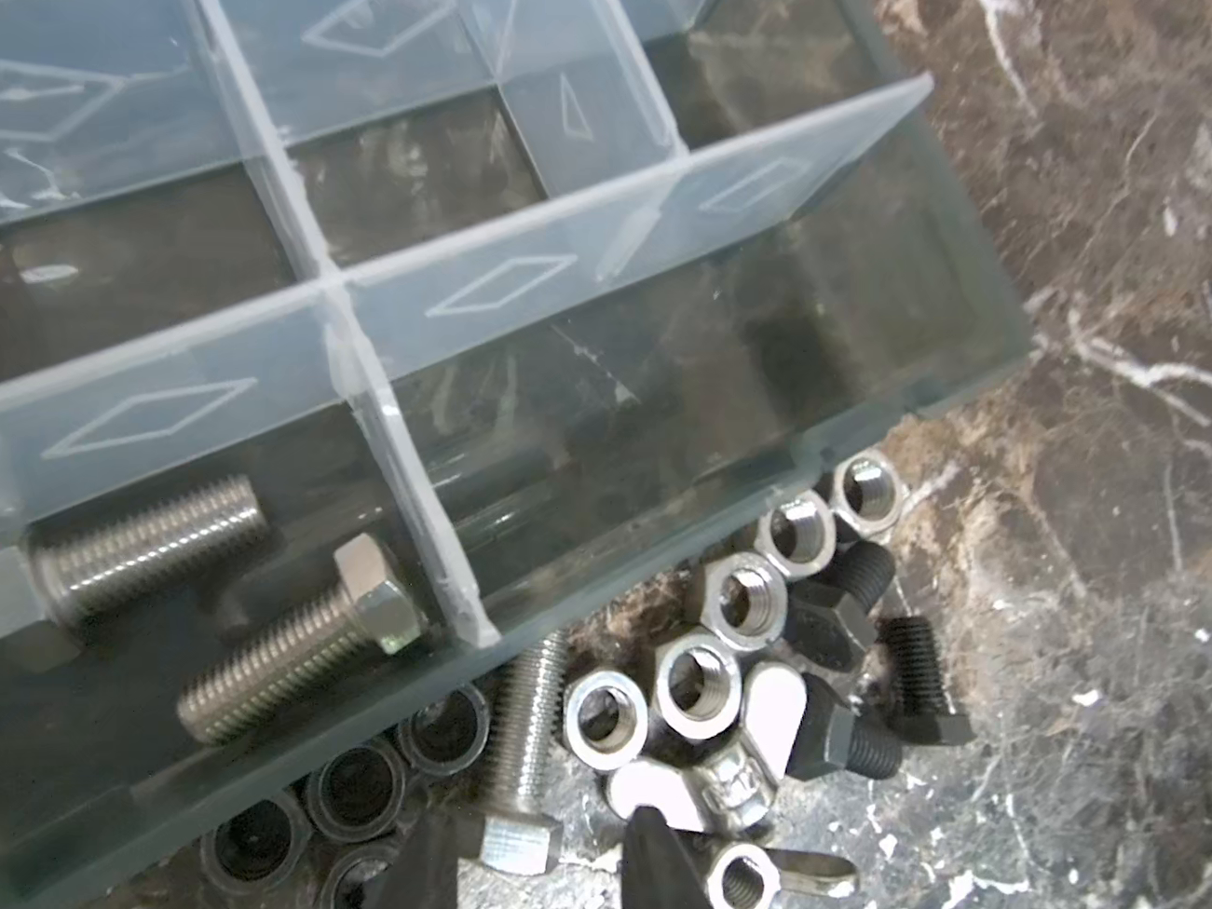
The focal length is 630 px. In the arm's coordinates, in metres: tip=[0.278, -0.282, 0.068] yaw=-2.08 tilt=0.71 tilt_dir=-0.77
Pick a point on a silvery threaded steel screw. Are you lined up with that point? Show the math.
Silvery threaded steel screw: at (530, 689)
Going straight down, the gripper lands at: (488, 784)
Gap right in the picture ≈ 0.009 m
Gap up in the picture ≈ 0.018 m
Picture right, in the arm's axes = (cos(yaw), sin(yaw)) = (cos(-2.08), sin(-2.08)) = (-0.487, -0.873)
Picture up, in the arm's axes = (-sin(yaw), cos(yaw)) = (0.873, -0.487)
Move = gap right * picture right + gap up * picture up = 0.009 * (-0.487, -0.873) + 0.018 * (0.873, -0.487) = (0.011, -0.017) m
Target = tip + move = (0.278, -0.282) + (0.011, -0.017) = (0.289, -0.299) m
Length of the move = sqrt(0.011^2 + (-0.017)^2) = 0.02025 m
Lined up (within 0.02 m)? 0.02025 >= 0.02, so no
